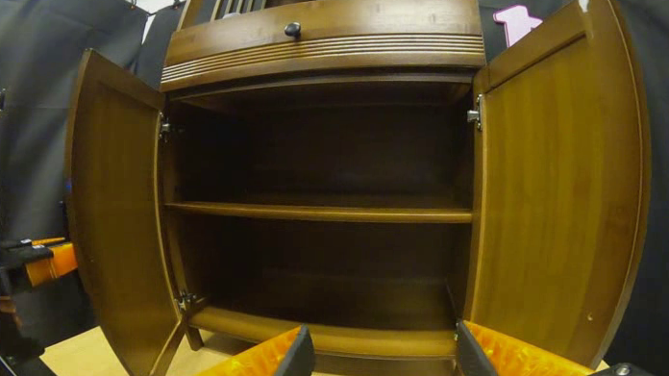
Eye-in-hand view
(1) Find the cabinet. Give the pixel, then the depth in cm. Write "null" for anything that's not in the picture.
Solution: (332,48), 43 cm
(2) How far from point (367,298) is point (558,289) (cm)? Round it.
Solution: About 60 cm
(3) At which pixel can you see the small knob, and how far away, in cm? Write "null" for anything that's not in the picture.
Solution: (292,31), 42 cm
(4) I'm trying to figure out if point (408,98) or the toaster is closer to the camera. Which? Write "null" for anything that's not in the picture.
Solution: null
